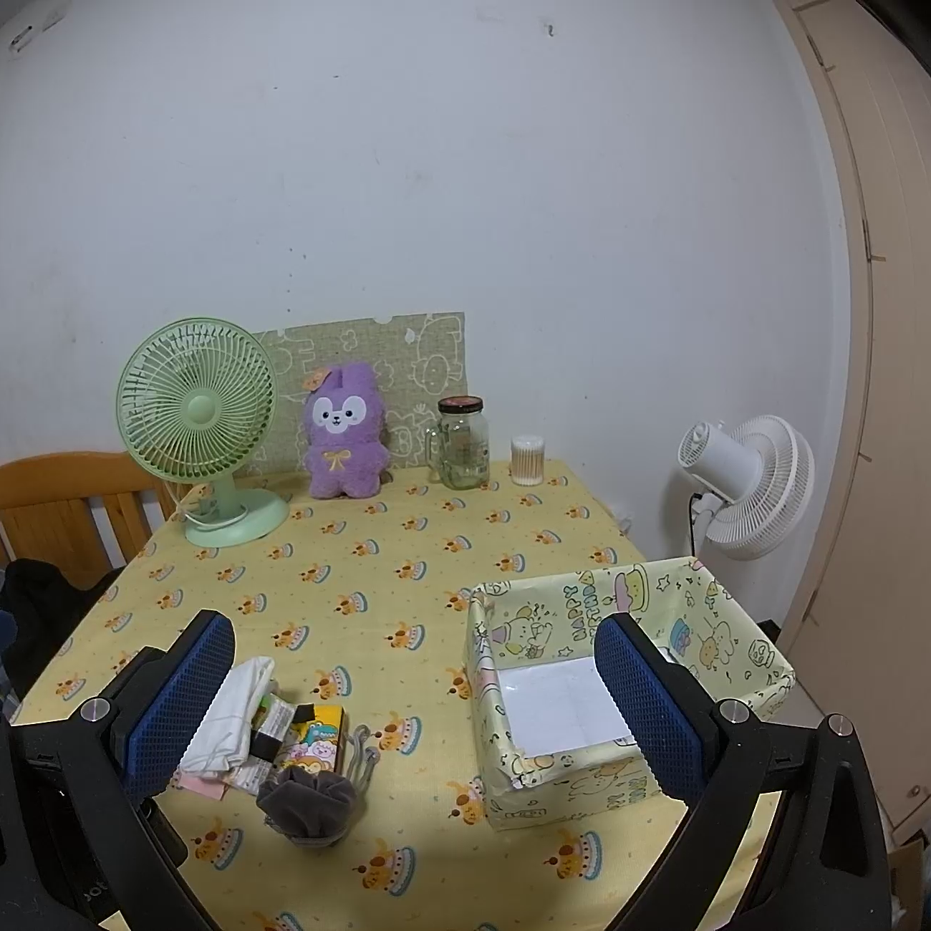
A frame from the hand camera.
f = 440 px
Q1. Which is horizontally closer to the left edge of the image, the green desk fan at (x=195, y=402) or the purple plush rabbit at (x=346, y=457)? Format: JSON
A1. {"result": "the green desk fan"}

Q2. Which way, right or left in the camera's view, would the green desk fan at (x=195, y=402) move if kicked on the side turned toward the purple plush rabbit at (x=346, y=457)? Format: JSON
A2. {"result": "left"}

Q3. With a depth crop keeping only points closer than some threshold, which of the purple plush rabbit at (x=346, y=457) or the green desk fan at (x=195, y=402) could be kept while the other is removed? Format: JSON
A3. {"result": "the green desk fan"}

